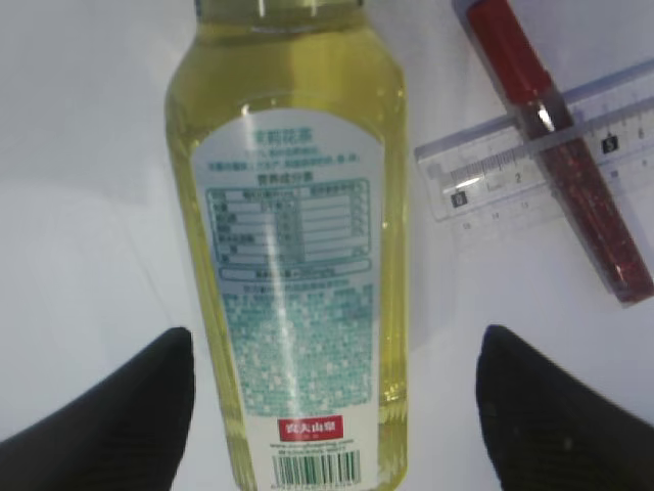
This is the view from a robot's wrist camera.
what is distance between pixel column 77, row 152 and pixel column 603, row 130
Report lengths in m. Approximately 0.174 m.
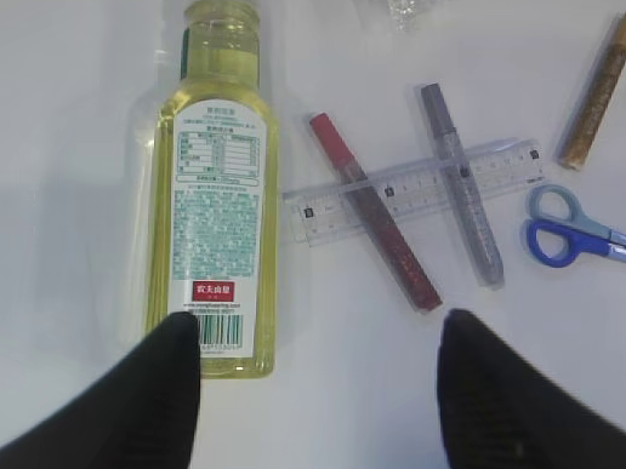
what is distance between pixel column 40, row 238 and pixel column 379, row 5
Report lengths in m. Approximately 0.246 m.
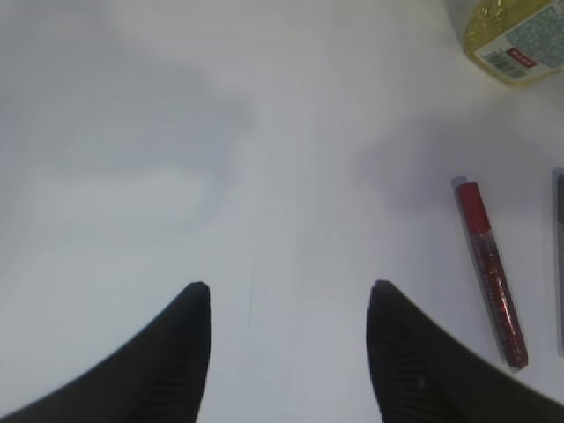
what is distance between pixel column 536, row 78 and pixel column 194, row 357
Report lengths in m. Approximately 0.277 m.
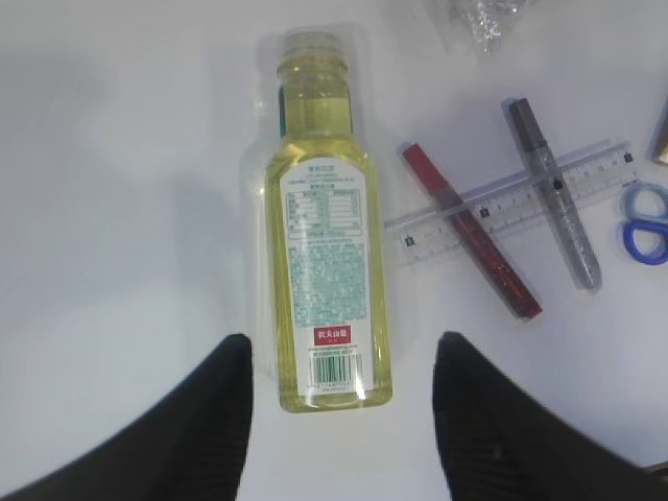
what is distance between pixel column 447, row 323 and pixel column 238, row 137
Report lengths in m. Approximately 0.174 m.
